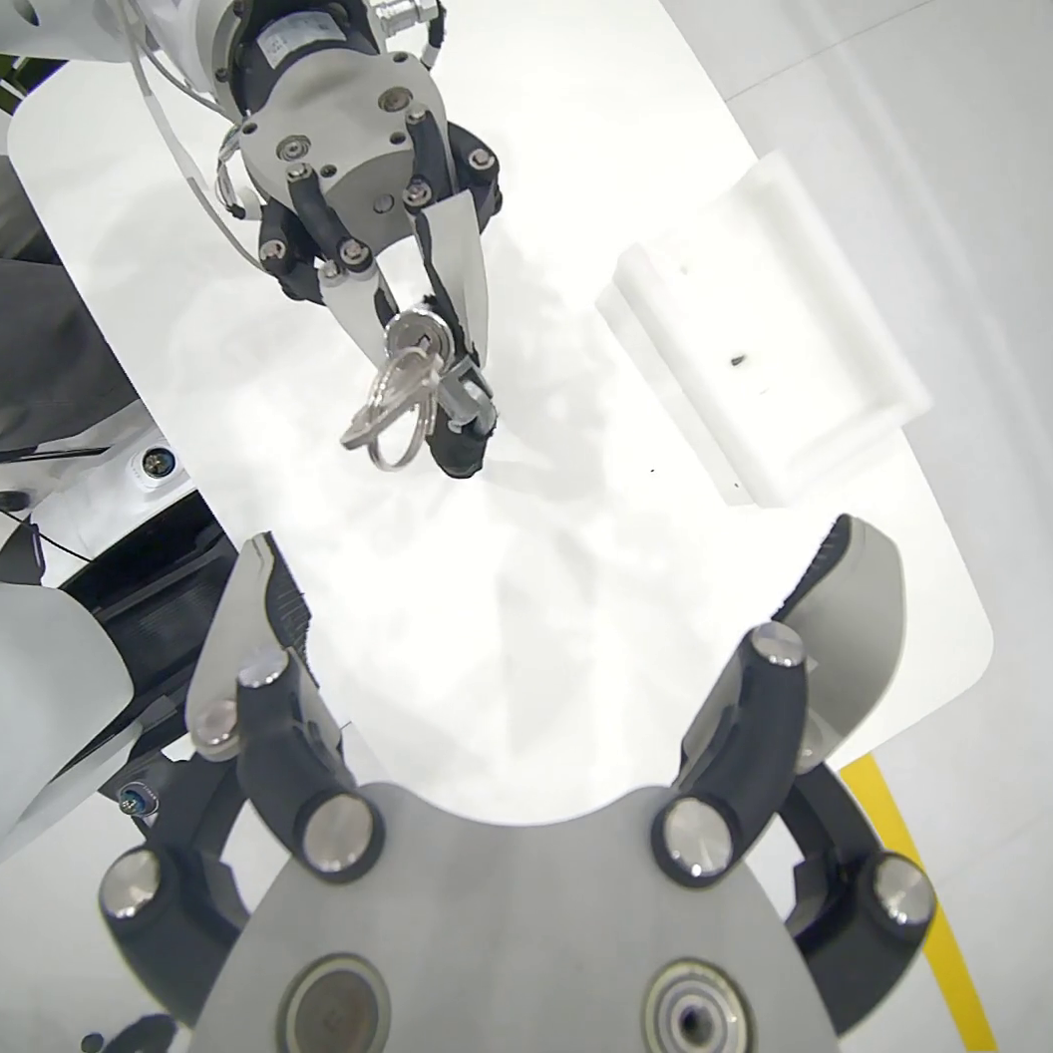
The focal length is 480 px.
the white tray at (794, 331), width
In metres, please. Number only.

0.199

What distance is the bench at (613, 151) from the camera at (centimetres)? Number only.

41.4

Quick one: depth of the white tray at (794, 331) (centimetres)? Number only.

41.8

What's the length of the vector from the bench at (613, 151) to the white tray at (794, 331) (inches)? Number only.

9.0

